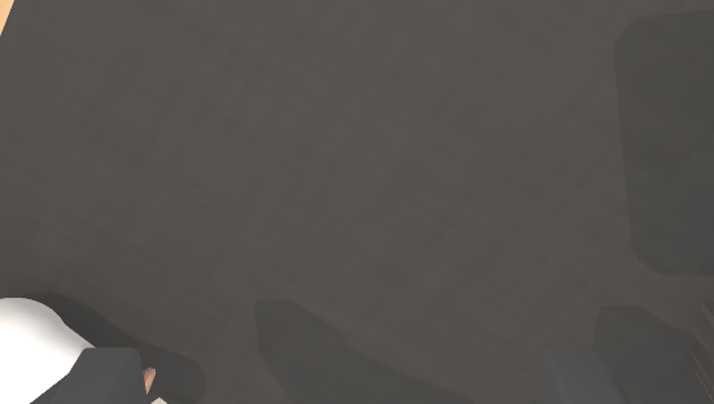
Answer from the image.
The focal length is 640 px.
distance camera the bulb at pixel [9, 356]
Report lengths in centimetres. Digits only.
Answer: 10.8
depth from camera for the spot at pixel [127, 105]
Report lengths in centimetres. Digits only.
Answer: 10.4
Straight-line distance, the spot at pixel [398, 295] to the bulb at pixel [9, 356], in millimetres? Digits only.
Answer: 67
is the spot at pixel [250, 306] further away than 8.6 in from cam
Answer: no
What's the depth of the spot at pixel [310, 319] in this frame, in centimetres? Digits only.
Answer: 12.2
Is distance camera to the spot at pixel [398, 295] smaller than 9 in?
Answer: yes
